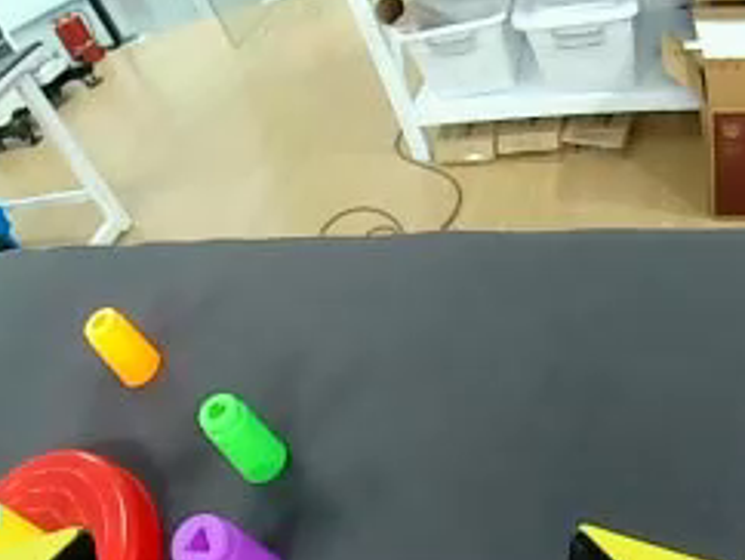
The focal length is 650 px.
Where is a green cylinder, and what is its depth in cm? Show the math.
Pixel: (238, 432)
Edge pixels: (204, 401), (278, 475)
Size in pixels = √((278 - 204)² + (475 - 401)²) = 105 px
Physical size ≈ 5.8 cm
Distance = focal length × physical size / size in pixels = 650 × 5.8 / 105 = 35.9 cm
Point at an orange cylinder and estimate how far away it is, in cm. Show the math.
Pixel: (115, 340)
Edge pixels: (92, 316), (153, 377)
Size in pixels = √((153 - 92)² + (377 - 316)²) = 86 px
Physical size ≈ 6.1 cm
Distance = focal length × physical size / size in pixels = 650 × 6.1 / 86 = 46.1 cm
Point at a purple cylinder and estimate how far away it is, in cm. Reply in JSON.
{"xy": [217, 555], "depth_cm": 27.0}
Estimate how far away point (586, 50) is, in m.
1.439
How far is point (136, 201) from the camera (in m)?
2.415
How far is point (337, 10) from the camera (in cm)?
301.0
